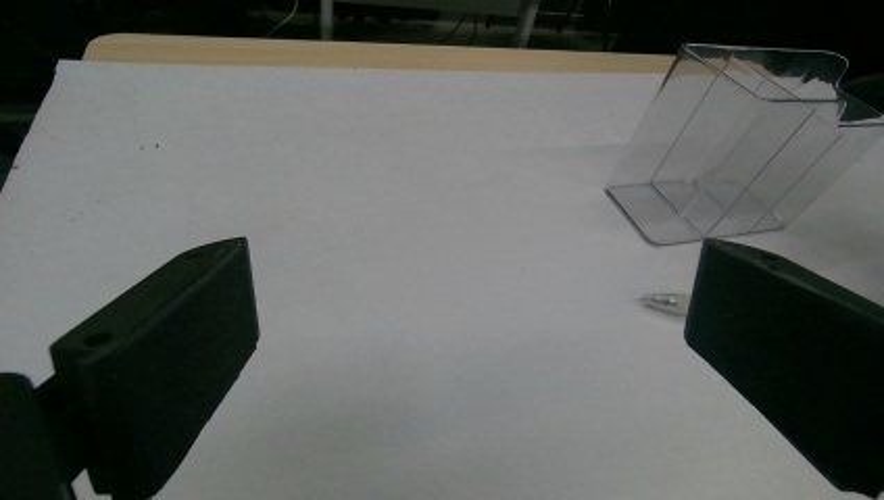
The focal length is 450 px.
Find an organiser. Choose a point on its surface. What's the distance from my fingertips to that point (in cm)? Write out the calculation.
Where the fingertips would meet: pixel (482, 258), depth ≈ 11.2 cm
Organiser: pixel (737, 146), depth ≈ 23.1 cm
Forward = object depth - fingertip depth = 23.1 - 11.2 = 11.9 cm
Right of the fingertips ≈ 14.2 cm
Down from the fingertips ≈ -5.5 cm
Distance = sqrt(forward^2 + right^2 + down^2) = sqrt(11.9^2 + 14.2^2 + (-5.5)^2) = 19.3 cm
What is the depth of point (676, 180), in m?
0.256
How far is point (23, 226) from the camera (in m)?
0.211
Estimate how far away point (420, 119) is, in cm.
33.7
